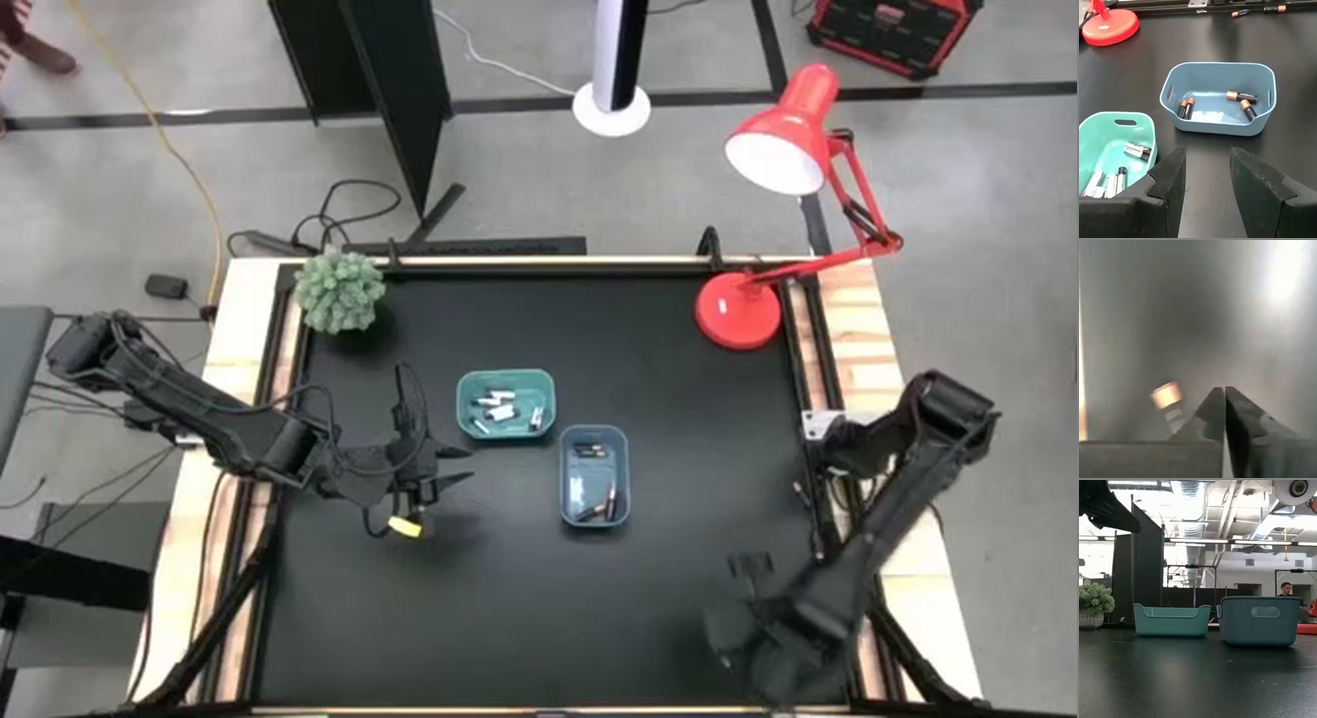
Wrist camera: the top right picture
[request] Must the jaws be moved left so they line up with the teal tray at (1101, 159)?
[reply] yes
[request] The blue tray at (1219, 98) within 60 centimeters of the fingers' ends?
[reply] yes
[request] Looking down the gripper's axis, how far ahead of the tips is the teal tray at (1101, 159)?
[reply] 17.9 centimeters
